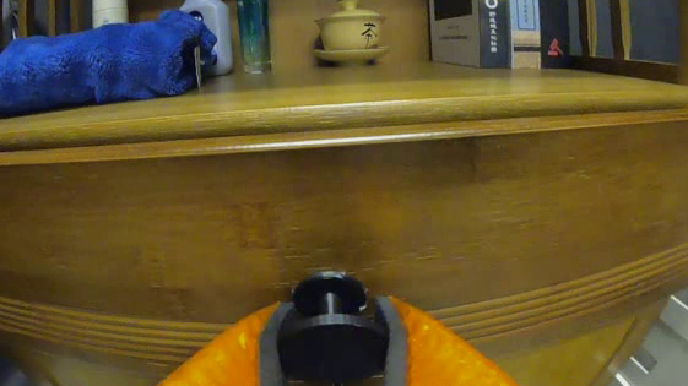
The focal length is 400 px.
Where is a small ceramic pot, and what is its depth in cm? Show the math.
Location: (353, 27)
Edges: (318, 25), (382, 22)
Apparent span = √((382 − 318)² + (25 − 22)²) = 64 px
Actual span ≈ 7.1 cm
Distance = focal length × actual span / apparent span = 400 × 7.1 / 64 = 44.4 cm
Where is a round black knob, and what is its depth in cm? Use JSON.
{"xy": [331, 343], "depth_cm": 11.0}
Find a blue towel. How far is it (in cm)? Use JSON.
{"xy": [124, 61], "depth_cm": 22.5}
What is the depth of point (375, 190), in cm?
14.8
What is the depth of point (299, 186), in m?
0.15
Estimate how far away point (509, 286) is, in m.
0.17
